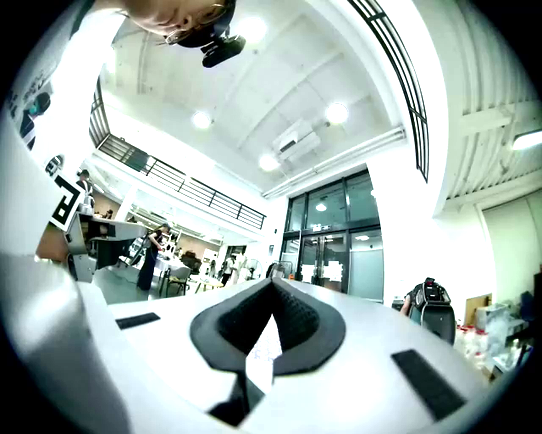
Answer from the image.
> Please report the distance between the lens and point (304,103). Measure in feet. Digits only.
9.8
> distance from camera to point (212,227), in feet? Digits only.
17.1
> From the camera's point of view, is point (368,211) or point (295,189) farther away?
point (295,189)
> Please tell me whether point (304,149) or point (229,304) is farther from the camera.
point (304,149)
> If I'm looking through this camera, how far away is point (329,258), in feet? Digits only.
11.8
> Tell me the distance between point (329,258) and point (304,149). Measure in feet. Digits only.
12.2
